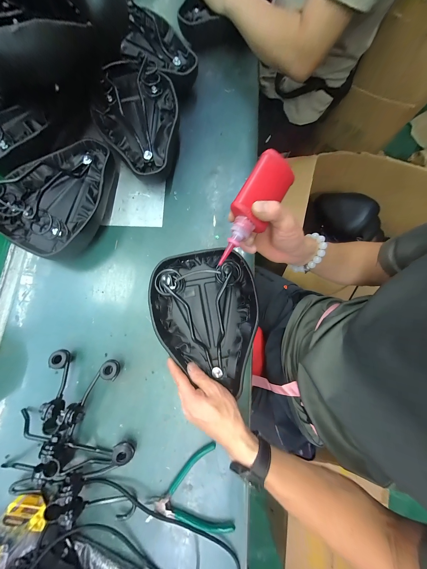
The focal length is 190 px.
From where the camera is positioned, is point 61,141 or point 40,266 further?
point 61,141

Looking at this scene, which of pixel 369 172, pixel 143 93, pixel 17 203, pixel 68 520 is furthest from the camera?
pixel 369 172

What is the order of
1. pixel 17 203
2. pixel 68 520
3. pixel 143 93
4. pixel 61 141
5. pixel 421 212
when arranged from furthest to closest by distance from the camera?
pixel 421 212 → pixel 61 141 → pixel 143 93 → pixel 17 203 → pixel 68 520

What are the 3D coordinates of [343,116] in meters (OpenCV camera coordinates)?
(0.634, -0.819, 0.921)

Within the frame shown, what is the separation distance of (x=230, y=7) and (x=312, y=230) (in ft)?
2.618

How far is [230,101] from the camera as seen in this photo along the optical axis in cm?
52.4

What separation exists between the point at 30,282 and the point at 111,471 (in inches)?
15.81

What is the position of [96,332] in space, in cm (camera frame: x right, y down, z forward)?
(-23.9, 9.8, 38.6)

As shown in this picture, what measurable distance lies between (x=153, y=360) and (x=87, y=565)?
1.027 ft

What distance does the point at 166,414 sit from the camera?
1.189ft

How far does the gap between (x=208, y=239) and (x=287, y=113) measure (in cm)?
61.9

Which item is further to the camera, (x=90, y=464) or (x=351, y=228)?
(x=351, y=228)

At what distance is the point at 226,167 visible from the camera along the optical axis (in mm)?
477

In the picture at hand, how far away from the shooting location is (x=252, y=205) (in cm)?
22.3

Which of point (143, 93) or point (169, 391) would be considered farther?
point (143, 93)

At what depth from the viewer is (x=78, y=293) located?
0.398 metres

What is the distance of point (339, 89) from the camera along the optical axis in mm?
639

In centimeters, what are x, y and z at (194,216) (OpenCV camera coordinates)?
(-4.4, -15.9, 44.3)

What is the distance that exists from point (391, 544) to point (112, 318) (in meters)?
0.515

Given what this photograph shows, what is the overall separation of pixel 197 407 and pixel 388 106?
1.325 metres

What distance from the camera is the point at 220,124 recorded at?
0.498 m

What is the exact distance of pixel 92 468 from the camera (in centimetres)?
32.7

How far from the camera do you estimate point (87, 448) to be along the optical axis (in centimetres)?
33.7
